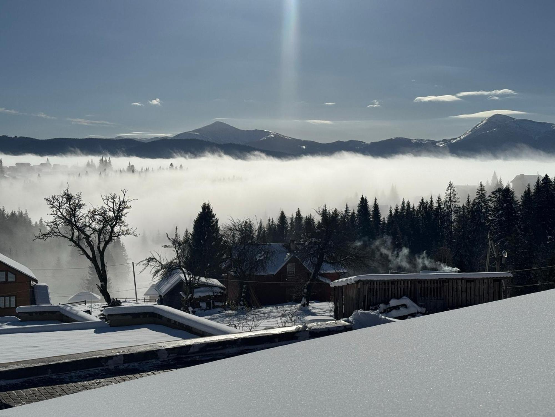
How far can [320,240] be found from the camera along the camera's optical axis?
4753cm

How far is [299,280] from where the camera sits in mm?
56031

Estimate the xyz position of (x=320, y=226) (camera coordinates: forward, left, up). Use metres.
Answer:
(48.09, -4.20, -1.79)

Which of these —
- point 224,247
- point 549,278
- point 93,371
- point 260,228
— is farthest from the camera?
point 260,228

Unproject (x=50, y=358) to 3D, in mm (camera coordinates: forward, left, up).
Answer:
(6055, 2814, -1854)

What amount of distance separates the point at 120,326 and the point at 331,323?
6924mm

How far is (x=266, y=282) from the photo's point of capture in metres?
54.4

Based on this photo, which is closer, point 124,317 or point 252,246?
point 124,317

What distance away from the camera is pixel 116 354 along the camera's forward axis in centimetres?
626

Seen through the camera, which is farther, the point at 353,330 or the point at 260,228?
the point at 260,228

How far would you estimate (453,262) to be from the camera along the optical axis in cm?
7219

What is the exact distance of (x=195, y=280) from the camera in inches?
2053

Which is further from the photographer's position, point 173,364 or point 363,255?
point 363,255

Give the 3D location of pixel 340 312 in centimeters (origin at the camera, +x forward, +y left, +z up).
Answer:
(1767, -227, -375)

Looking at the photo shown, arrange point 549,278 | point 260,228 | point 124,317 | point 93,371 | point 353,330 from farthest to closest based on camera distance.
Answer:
1. point 260,228
2. point 549,278
3. point 124,317
4. point 353,330
5. point 93,371

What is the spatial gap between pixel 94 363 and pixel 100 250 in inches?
1120

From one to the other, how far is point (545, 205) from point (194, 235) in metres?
50.0

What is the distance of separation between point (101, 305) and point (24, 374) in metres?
37.1

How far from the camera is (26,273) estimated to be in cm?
4862

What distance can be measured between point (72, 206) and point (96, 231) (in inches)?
89.8

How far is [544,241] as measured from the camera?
68.5 meters

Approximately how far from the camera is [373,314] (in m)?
7.92

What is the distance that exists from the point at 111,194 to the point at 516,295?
38729 mm
